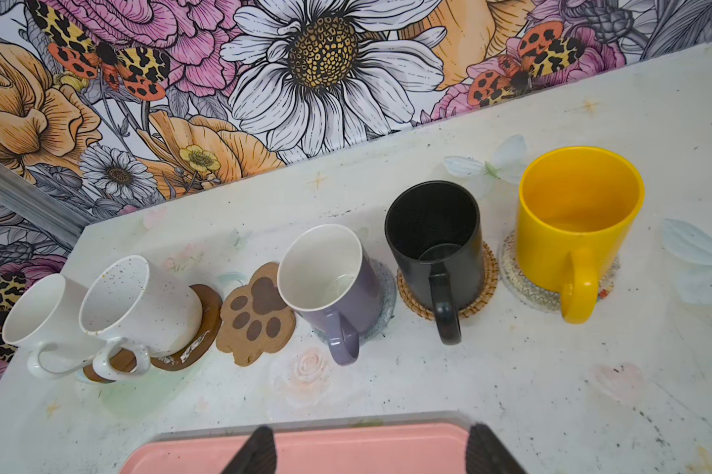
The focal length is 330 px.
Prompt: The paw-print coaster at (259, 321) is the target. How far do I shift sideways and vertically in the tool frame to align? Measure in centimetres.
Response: In the gripper frame, pointing the fingers straight at the paw-print coaster at (259, 321) calls for a shift of 13.1 centimetres left and 16.5 centimetres down.

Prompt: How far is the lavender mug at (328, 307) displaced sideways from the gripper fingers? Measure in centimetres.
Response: From here, 3.2 centimetres left.

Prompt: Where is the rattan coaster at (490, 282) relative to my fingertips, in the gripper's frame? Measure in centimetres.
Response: Measured from the fingertips in the gripper's own frame, the rattan coaster at (490, 282) lies 12.6 centimetres right, 9.0 centimetres down and 22.7 centimetres forward.

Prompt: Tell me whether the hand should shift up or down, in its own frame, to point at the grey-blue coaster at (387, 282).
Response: In the gripper's frame, the vertical direction toward the grey-blue coaster at (387, 282) is down.

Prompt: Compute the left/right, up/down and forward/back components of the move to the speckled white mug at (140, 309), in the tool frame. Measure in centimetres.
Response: Shift 23.5 centimetres left, 11.6 centimetres down and 22.6 centimetres forward.

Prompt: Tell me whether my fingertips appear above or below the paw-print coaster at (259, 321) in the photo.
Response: In the photo, the fingertips are below the paw-print coaster at (259, 321).

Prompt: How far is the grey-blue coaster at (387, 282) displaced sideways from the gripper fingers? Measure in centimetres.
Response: From here, 2.4 centimetres right.

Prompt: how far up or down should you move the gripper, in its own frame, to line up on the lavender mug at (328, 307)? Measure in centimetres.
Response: The up/down move of the end effector in its own frame that lines it up with the lavender mug at (328, 307) is 7.8 centimetres down.

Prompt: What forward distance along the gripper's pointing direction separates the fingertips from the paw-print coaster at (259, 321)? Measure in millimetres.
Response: Roughly 268 millimetres ahead of the tips.

